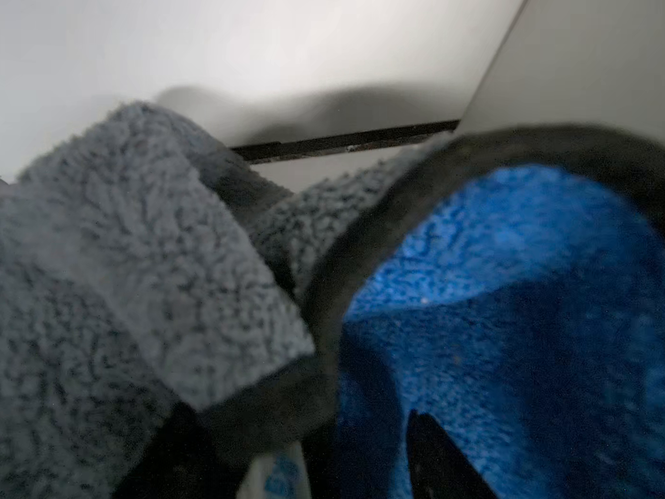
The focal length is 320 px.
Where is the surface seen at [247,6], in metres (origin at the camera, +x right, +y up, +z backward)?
(-0.020, 0.053, -0.073)

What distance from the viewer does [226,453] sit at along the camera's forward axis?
0.055 m

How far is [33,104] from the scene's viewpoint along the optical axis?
0.291 feet

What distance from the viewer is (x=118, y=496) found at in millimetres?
61

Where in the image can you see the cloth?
(116, 289)

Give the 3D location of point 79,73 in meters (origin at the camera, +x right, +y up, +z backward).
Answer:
(-0.068, 0.044, -0.082)

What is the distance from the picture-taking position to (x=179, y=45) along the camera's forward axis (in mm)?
78

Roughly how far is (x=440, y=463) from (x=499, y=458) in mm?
27

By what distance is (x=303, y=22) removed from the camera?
77 mm

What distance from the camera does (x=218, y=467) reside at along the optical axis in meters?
0.066

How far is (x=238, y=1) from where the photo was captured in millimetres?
72

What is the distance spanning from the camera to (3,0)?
0.219 feet
